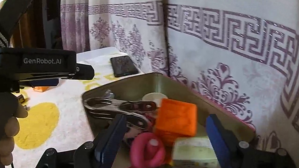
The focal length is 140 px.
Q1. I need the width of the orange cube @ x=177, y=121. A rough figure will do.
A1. 55 millimetres

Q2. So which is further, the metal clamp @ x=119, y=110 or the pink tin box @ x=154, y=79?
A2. the pink tin box

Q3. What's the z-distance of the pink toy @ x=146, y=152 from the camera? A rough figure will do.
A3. 157 millimetres

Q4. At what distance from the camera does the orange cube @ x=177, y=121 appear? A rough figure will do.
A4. 185 millimetres

